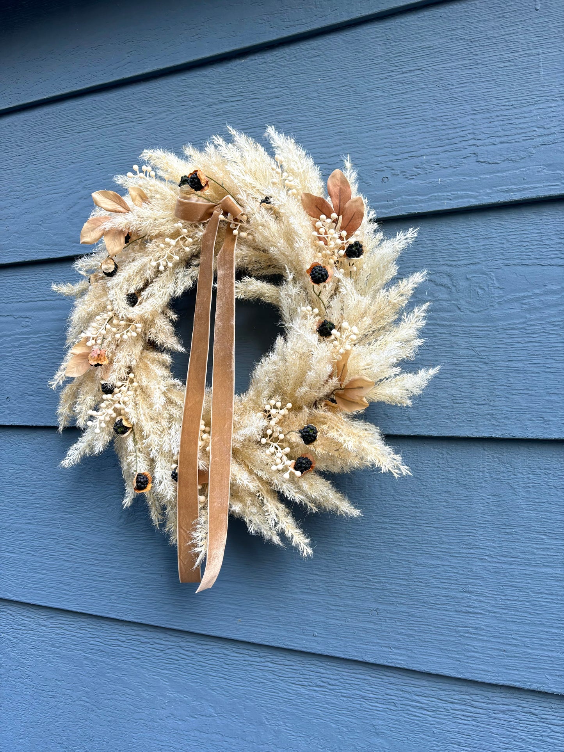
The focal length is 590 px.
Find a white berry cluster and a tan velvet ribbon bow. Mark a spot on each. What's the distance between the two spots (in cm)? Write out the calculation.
White berry cluster: at (277, 438), depth ≈ 60.4 cm
Tan velvet ribbon bow: at (216, 395), depth ≈ 60.1 cm
Difference in the image plane ≈ 7.7 cm
Depth difference = 60.4 - 60.1 = 0.3 cm
Distance = √(difference in the image plane² + depth difference²) = √(7.7² + 0.3²) = 7.7 cm
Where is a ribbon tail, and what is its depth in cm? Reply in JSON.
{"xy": [194, 408], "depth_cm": 61.1}
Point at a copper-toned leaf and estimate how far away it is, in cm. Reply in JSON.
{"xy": [338, 190], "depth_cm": 58.7}
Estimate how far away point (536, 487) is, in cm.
59.7
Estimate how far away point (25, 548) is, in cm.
77.7
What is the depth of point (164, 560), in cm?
71.1
